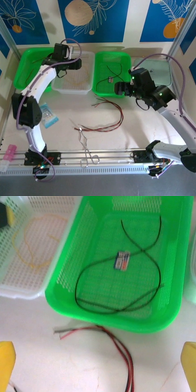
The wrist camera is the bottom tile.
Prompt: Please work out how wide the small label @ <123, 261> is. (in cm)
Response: Approximately 3.4 centimetres.

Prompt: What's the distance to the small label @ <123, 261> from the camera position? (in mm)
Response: Approximately 454 millimetres.

